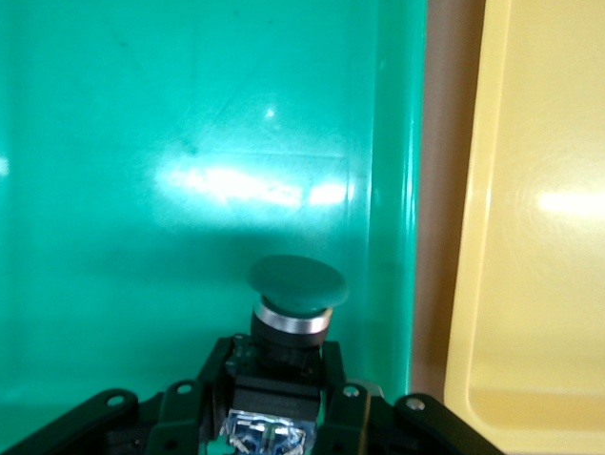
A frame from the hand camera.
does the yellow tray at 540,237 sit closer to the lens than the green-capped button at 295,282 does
no

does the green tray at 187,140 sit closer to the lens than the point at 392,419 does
no

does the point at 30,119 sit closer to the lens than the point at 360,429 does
no

